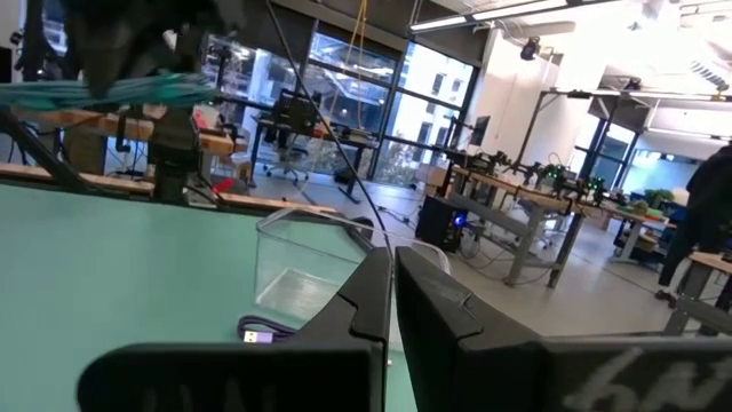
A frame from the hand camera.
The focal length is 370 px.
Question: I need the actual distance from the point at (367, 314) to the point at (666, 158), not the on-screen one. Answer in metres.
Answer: Roughly 6.034 m.

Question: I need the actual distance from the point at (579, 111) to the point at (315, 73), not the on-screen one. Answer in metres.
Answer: Roughly 3.045 m.

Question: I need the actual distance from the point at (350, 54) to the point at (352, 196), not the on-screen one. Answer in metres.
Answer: Roughly 1.777 m.

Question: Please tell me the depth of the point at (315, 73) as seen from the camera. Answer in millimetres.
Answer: Roughly 4584 mm.

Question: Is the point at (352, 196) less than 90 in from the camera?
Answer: No.

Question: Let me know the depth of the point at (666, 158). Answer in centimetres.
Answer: Roughly 468.8 cm.

